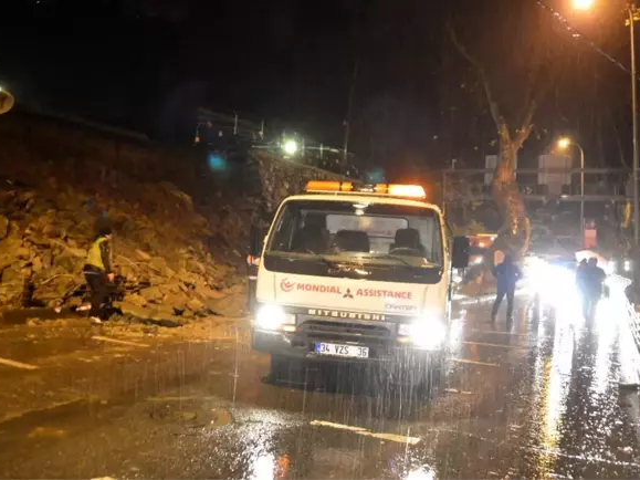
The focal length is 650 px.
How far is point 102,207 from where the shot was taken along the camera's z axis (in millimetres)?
14167

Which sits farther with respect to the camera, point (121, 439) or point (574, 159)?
point (574, 159)

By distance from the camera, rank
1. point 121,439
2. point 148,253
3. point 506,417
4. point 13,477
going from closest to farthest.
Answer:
point 13,477 < point 121,439 < point 506,417 < point 148,253

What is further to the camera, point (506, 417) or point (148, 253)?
point (148, 253)

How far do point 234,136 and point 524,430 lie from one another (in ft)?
62.5

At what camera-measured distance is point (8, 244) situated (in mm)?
10883

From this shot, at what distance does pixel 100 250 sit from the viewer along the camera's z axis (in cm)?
1067

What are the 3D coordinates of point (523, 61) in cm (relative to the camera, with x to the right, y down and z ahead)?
(812, -713, 2612)

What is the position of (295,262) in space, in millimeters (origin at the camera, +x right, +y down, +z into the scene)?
(-284, 264, 7566)

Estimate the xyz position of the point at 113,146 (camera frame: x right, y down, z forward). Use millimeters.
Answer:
(-5392, -2436, 16850)

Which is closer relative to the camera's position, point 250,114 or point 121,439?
point 121,439

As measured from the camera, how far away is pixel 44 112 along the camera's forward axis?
49.4ft

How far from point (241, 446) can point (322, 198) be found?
3.50m

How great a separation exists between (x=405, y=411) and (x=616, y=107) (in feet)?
106

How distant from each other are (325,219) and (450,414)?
9.17 ft

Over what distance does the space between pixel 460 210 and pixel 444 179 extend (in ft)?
33.4

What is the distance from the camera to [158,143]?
64.2 ft

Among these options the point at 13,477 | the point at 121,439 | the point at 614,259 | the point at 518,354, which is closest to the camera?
the point at 13,477

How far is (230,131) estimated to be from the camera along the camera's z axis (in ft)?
79.7

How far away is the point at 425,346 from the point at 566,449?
1790 millimetres

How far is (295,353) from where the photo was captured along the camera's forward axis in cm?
751

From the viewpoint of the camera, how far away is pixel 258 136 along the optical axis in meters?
26.2

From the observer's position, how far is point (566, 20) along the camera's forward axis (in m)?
21.3
